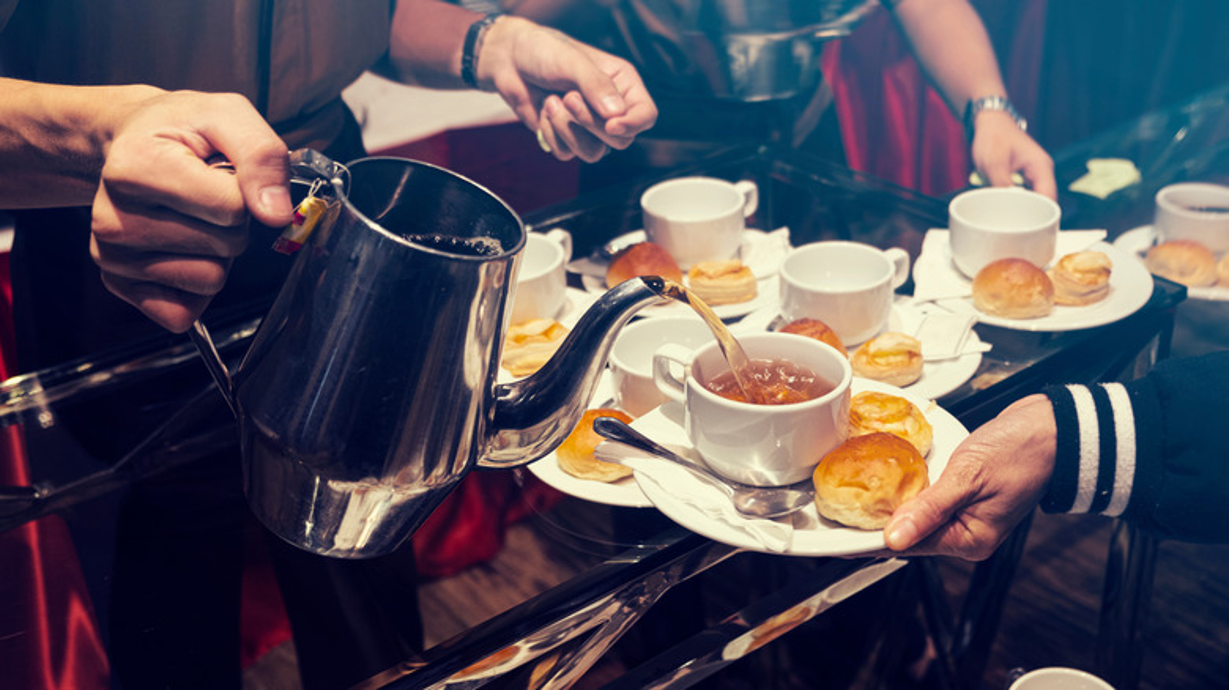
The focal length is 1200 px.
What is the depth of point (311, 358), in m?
0.550
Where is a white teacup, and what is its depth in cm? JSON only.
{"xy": [758, 424], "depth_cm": 63.9}
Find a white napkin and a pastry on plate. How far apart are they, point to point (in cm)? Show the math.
White napkin: pixel (689, 484), depth ≈ 65.4 cm
Pastry on plate: pixel (868, 479), depth ≈ 62.0 cm
Gap across the image ≈ 9.1 cm
Depth gap = 65.4 − 62.0 = 3.4 cm
Total distance = √(gap across the image² + depth gap²) = √(9.1² + 3.4²) = 9.7 cm
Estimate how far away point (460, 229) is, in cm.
59.7
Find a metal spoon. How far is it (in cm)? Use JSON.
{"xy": [731, 489], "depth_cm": 65.3}
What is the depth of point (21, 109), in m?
0.626
